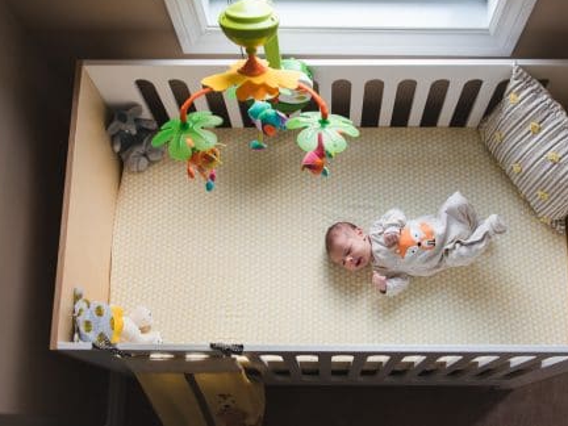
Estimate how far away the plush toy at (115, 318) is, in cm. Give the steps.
Endpoints: (72, 327), (159, 333)
True size ≈ 19.2 cm
Size in the image = √((159 − 72)² + (333 − 327)²) = 87 px
Focal length ≈ 690 px
Depth = focal length × true size / size in the image = 690 × 19.2 / 87 = 152.3 cm
